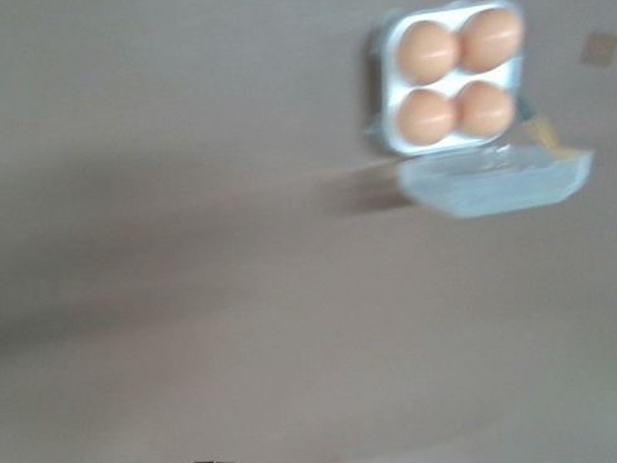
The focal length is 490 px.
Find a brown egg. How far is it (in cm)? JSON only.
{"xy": [492, 33], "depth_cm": 33.8}
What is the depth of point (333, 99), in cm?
39.2
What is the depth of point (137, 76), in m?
0.365
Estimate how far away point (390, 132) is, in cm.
38.4
